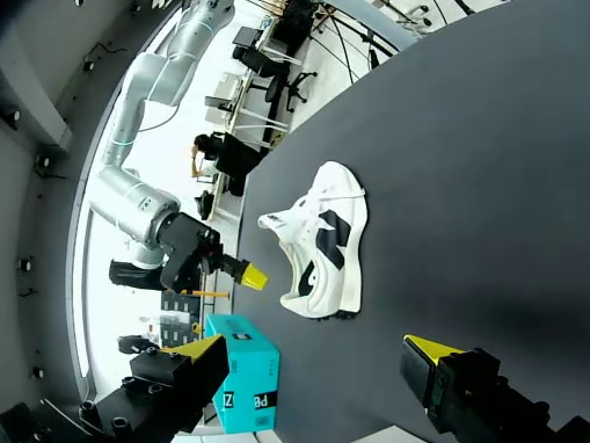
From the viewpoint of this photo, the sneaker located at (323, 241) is 376 millimetres away.
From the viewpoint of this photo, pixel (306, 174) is 652 millimetres away.
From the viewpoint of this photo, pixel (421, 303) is 276 millimetres away.
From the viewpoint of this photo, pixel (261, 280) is 369 millimetres away.
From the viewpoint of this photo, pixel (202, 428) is 2278 millimetres away.
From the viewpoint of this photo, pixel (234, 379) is 526 millimetres away.
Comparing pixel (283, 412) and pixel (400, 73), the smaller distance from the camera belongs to pixel (400, 73).
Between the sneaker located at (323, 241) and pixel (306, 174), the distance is 319 millimetres.
